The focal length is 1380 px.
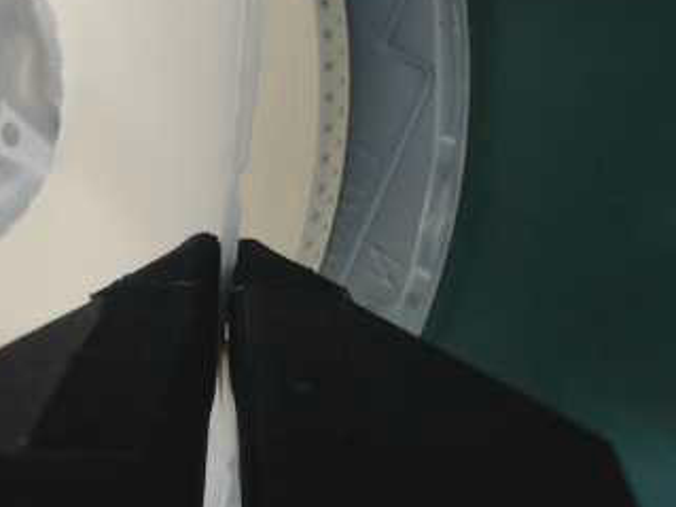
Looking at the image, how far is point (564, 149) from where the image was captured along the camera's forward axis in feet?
0.551

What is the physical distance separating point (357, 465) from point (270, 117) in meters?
0.094

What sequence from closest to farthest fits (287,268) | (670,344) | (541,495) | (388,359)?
(541,495) → (388,359) → (287,268) → (670,344)

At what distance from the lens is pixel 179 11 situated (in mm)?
174

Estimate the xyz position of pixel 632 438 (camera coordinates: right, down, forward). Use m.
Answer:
(0.036, 0.022, 0.171)

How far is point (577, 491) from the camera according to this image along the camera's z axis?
0.082m

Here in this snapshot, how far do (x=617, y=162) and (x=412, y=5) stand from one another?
1.22 inches

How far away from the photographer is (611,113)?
16.4 cm

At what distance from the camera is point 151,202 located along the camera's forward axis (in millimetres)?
183

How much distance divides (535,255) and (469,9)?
0.031m

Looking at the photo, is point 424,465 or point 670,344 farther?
point 670,344

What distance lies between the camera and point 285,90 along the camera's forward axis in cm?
17.3

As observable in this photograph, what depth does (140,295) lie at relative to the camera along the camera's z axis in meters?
0.127

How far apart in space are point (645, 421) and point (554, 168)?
3.2cm

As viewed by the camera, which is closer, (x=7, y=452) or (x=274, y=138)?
(x=7, y=452)

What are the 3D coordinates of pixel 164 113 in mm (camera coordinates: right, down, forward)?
(-23, -18, 179)

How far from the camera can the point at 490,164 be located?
17.3 centimetres

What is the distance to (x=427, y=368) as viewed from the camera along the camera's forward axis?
10.4cm

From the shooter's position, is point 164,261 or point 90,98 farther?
point 90,98

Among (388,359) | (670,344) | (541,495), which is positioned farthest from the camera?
(670,344)

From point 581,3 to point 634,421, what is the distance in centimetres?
5.1

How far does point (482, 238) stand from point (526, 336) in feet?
0.044

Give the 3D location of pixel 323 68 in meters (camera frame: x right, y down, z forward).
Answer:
(-0.002, -0.023, 0.172)
